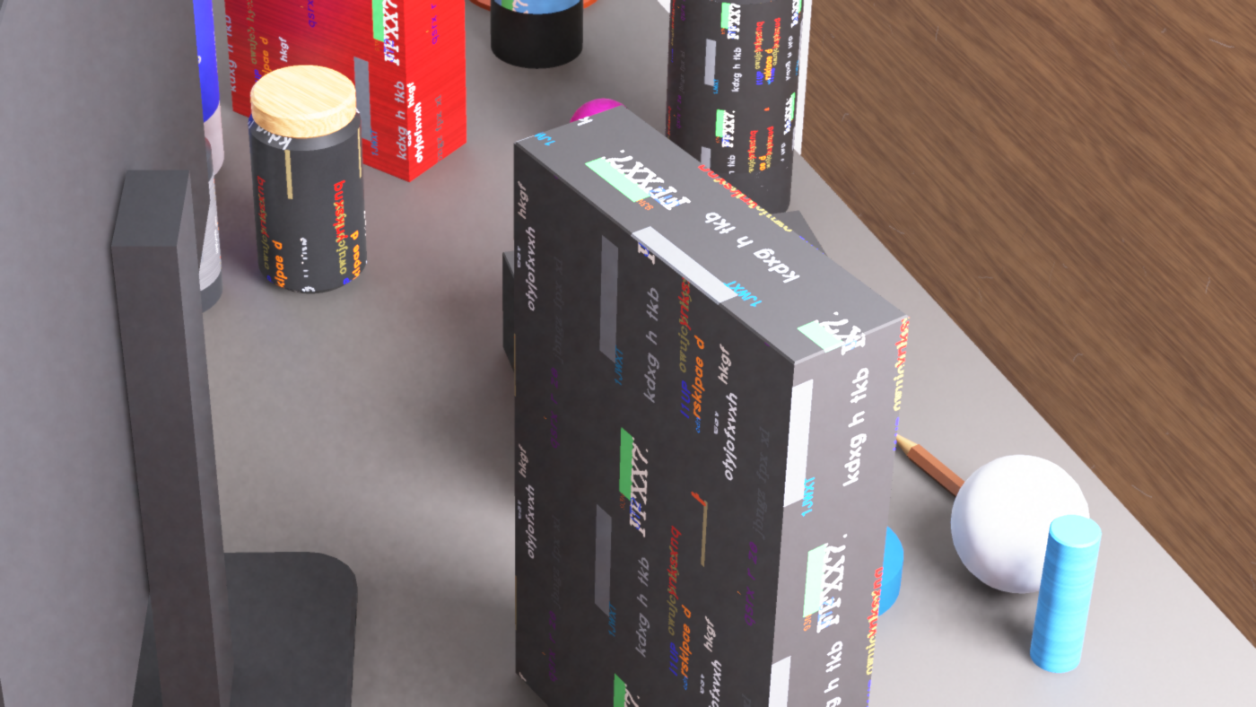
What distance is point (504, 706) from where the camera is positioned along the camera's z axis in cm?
120.7

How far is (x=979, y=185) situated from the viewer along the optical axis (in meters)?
1.85

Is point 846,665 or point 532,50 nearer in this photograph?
point 846,665

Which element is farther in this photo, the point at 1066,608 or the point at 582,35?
the point at 582,35

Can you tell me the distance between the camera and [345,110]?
141.4 centimetres

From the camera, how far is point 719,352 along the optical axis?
0.98 m

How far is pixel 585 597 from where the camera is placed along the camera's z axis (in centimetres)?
113.8

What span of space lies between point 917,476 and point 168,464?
43.9 centimetres

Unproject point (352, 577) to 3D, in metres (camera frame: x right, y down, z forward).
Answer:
(-0.133, 0.108, 1.263)

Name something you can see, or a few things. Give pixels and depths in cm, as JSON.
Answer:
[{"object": "box", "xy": [691, 436], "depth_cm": 101.5}, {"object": "cylinder", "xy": [1065, 592], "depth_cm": 120.4}]

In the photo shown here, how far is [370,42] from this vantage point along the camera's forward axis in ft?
5.01

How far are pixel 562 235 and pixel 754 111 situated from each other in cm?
46.0

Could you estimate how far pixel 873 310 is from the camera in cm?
96.4

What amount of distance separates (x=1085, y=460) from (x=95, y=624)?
3.204ft

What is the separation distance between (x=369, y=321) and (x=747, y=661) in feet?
1.56

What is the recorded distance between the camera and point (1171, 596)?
4.201 feet

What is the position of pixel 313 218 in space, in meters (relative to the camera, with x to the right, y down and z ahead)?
(-0.172, -0.074, 1.435)

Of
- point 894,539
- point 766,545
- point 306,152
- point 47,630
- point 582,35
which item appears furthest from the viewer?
point 582,35
